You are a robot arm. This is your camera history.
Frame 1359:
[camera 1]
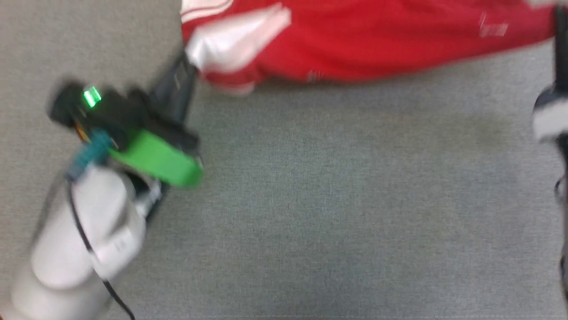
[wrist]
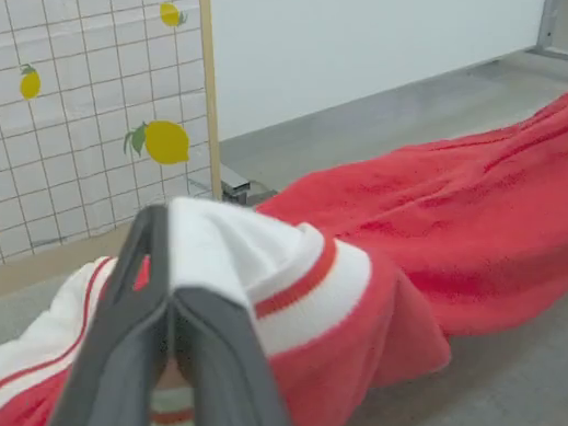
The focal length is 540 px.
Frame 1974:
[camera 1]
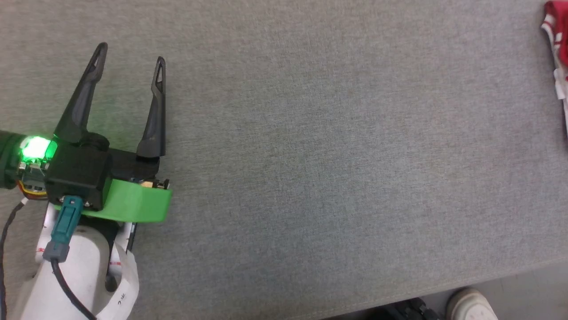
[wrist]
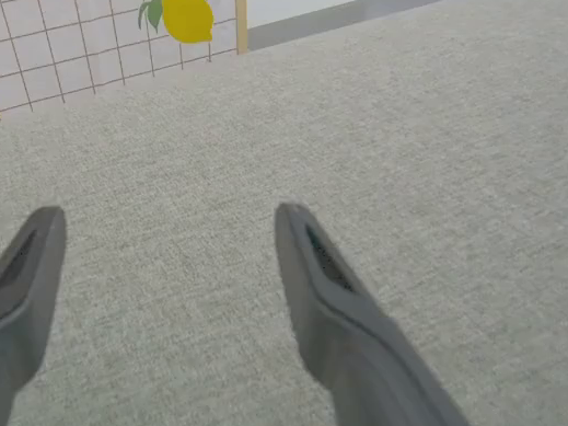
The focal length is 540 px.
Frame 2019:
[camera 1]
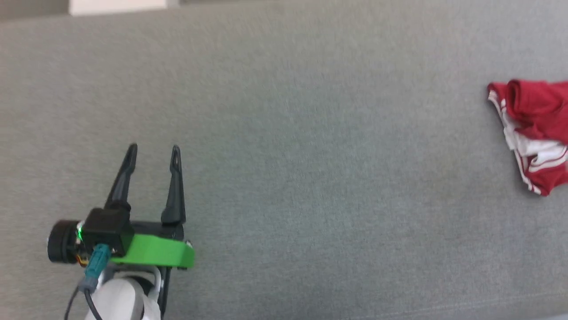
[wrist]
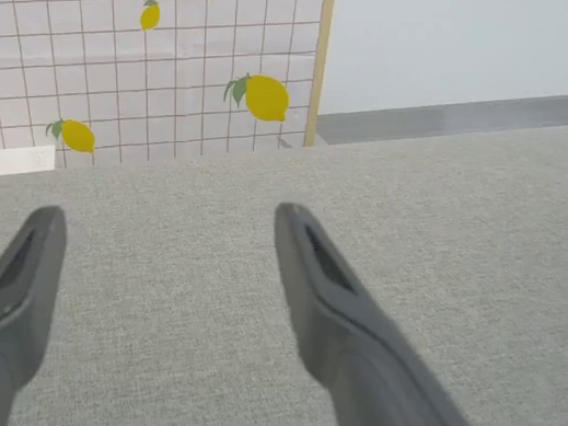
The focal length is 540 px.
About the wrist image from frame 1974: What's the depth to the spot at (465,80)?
27.4 cm
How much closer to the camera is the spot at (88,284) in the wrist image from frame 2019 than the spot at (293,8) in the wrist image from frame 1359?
86.1 cm
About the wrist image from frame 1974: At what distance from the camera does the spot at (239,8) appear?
82.4 cm
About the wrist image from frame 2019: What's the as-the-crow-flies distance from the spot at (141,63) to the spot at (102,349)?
68.2 cm
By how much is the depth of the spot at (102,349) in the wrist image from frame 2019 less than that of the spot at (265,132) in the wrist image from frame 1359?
104.1 cm
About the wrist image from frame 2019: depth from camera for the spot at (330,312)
9.3 cm
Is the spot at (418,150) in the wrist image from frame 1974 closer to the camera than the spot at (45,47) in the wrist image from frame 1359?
yep
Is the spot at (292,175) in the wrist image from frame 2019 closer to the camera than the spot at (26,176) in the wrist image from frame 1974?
nope
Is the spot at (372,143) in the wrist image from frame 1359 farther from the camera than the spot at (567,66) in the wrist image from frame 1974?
yep
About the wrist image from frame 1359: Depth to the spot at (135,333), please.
7.3 cm
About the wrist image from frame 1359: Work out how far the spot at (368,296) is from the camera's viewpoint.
12.0 cm
